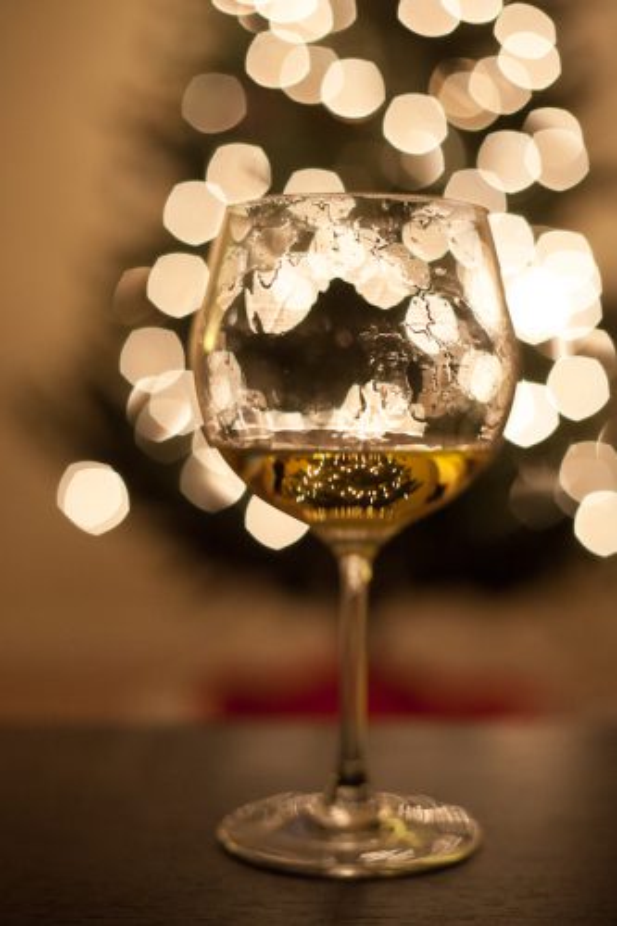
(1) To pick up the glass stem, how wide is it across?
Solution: Something like 0.8 centimeters.
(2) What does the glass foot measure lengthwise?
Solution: It measures roughly 7.6 centimeters.
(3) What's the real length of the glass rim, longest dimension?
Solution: Probably 8.0 centimeters.
